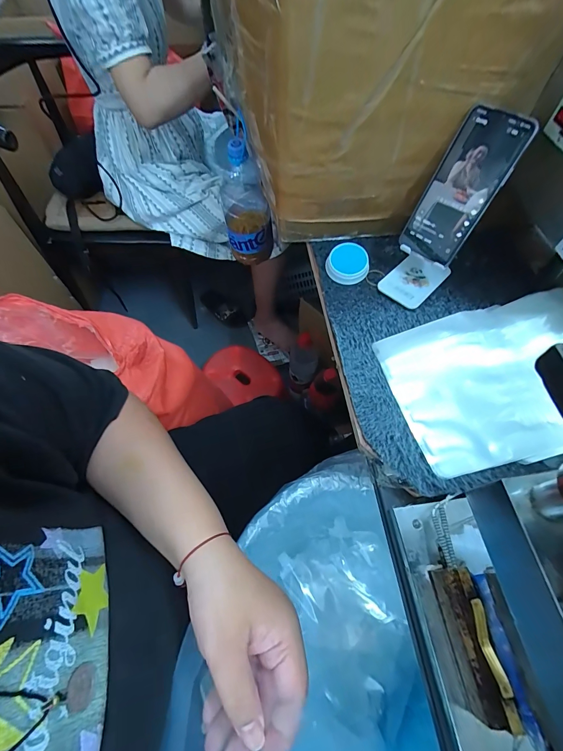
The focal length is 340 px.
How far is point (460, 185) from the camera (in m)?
0.405
